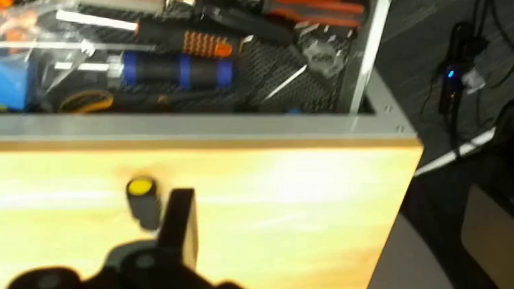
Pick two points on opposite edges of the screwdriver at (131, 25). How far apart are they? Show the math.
Real size ≈ 18.6 cm
Opposite edges: (58, 10), (239, 49)
Size in the image = √((239 − 58)² + (49 − 10)²) = 185 px
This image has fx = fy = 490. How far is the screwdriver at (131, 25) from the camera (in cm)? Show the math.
Distance from the camera = focal length × real size ÷ size in the image = 490 × 18.6 ÷ 185 = 49.3 cm
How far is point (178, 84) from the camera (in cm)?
55.7
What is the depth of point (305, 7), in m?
0.506
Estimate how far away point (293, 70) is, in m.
0.580
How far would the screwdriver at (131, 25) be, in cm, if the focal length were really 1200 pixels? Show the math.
Distance from the camera = focal length × real size ÷ size in the image = 1200 × 18.6 ÷ 185 = 120.6 cm
